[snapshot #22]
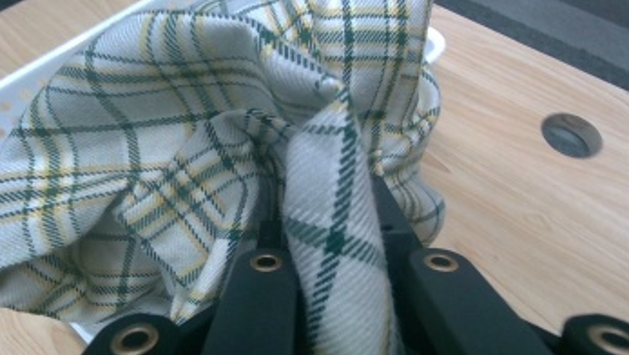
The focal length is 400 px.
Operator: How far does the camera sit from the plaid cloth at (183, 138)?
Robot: 11.2 cm
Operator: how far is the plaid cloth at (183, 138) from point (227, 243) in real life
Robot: 3.4 cm
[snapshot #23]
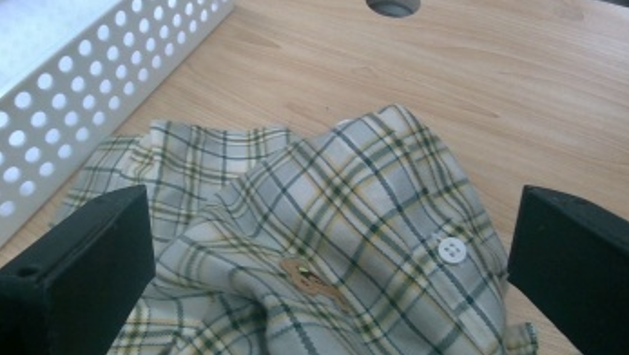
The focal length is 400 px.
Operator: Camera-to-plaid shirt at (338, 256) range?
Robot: 16.0 cm
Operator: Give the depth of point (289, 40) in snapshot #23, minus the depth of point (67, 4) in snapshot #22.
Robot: -10.3 cm
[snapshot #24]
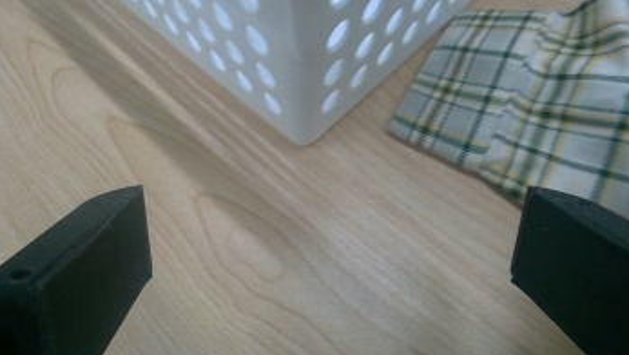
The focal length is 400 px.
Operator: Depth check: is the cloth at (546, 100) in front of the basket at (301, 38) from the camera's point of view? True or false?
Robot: false
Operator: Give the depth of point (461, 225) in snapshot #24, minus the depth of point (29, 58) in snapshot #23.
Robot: -16.3 cm
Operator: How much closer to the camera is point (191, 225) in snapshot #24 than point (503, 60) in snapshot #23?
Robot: 17.9 cm
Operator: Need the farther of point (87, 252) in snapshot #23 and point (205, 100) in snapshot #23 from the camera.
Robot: point (205, 100) in snapshot #23
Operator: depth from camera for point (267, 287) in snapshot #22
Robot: 6.8 cm
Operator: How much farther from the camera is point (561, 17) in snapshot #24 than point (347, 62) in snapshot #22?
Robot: 6.0 cm
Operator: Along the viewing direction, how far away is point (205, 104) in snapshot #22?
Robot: 10.4 cm
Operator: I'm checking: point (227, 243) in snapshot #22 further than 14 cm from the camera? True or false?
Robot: false
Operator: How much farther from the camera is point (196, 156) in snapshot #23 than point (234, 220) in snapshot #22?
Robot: 13.9 cm
